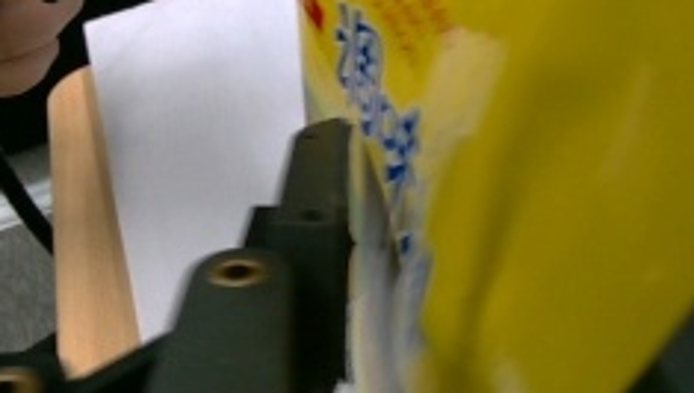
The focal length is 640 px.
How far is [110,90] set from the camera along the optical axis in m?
0.307

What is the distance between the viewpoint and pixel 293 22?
12.60 inches

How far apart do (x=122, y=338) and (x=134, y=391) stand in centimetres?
16.3

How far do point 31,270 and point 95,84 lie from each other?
0.929 metres

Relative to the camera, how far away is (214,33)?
327mm

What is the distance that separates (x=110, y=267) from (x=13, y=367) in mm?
189

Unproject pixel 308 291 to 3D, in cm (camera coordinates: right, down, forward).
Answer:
(-0.5, 1.1, 7.8)

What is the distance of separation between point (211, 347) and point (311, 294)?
0.019 meters

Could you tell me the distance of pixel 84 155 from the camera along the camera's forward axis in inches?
11.56

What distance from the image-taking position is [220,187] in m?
0.251

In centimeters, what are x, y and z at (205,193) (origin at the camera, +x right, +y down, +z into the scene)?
(-5.5, -0.1, 25.0)

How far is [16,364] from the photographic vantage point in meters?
0.062

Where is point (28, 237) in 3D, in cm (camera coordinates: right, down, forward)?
(-57.7, 7.4, 117.2)

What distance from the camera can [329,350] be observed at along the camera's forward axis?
0.079 metres

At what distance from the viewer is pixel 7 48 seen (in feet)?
0.630

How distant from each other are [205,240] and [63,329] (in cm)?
5.8

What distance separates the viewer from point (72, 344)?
22.6 cm
